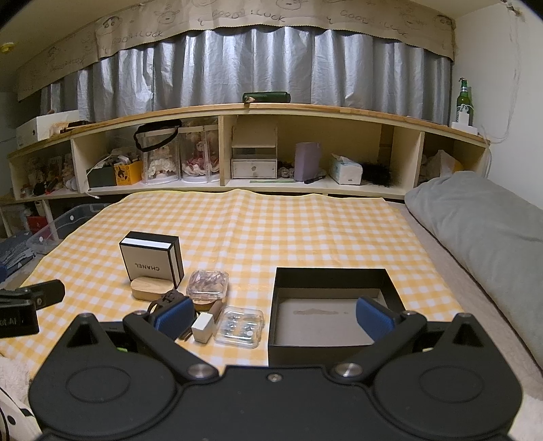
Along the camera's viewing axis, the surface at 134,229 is 63.5 cm out.
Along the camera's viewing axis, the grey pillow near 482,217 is 51.4 cm out.
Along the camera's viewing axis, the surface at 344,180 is 91.6 cm out.
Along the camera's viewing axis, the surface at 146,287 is 42.8 cm out.
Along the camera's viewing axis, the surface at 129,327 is 7.1 cm out.
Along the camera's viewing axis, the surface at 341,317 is 41.3 cm out.
